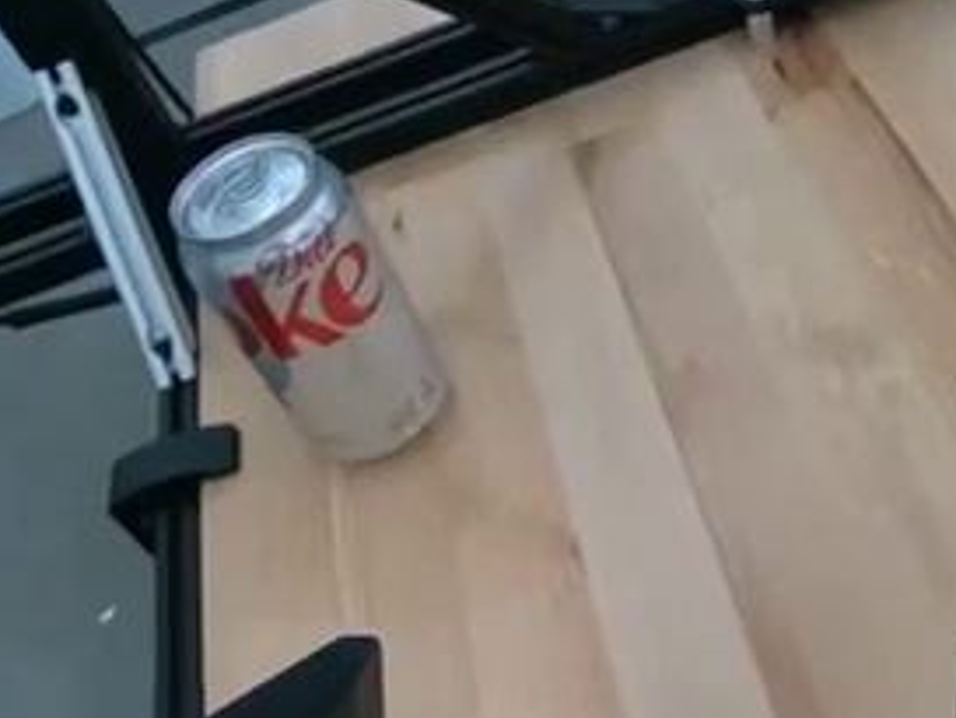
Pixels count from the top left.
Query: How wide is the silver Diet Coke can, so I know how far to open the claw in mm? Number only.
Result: 61
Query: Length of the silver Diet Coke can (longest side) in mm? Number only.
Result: 127
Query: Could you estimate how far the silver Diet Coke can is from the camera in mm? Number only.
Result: 385
